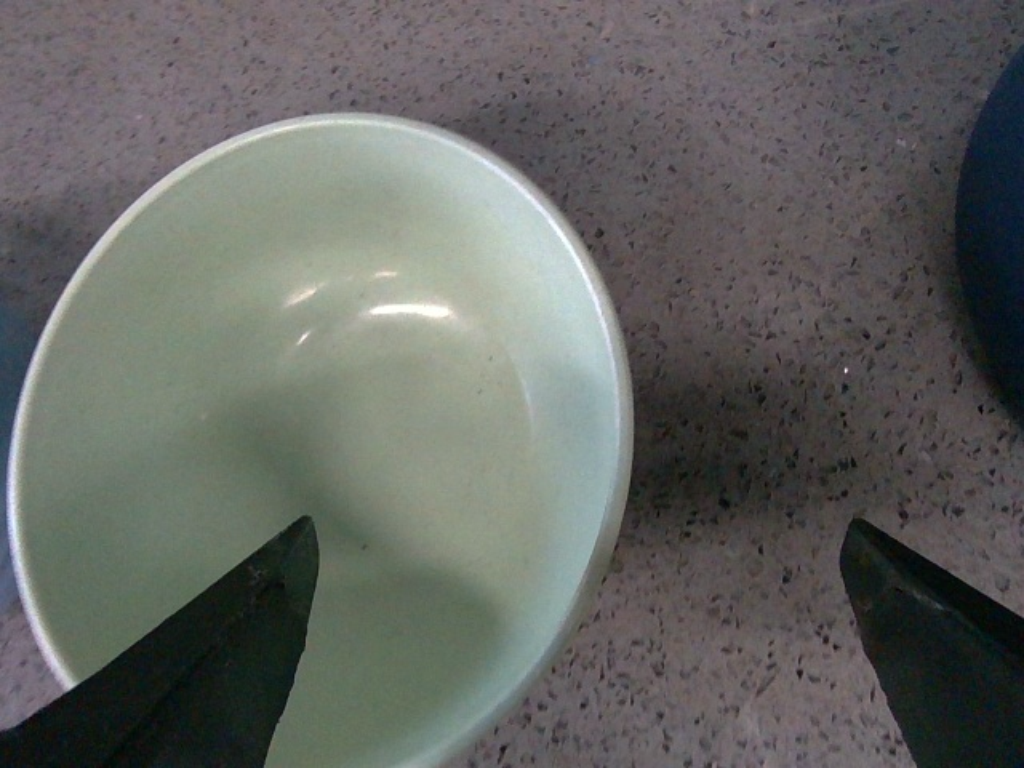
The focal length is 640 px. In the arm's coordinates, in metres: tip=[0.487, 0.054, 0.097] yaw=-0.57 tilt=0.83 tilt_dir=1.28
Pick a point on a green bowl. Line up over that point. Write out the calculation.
Green bowl: at (343, 324)
Where the gripper would land: (567, 535)
Offset right in the picture ≈ -0.069 m
Offset up in the picture ≈ 0.057 m
Picture right, in the arm's axes = (cos(yaw), sin(yaw)) = (cos(-0.57), sin(-0.57)) = (0.842, -0.540)
Picture up, in the arm's axes = (-sin(yaw), cos(yaw)) = (0.540, 0.842)
Move = offset right × picture right + offset up × picture up = -0.069 × (0.842, -0.540) + 0.057 × (0.540, 0.842) = (-0.027, 0.085) m
New position = tip + move = (0.487, 0.054) + (-0.027, 0.085) = (0.460, 0.139) m
Length of the move = √((-0.027)² + 0.085²) = 0.089 m
Lined up before moving (within 0.02 m)? 0.089 ≥ 0.02, so no
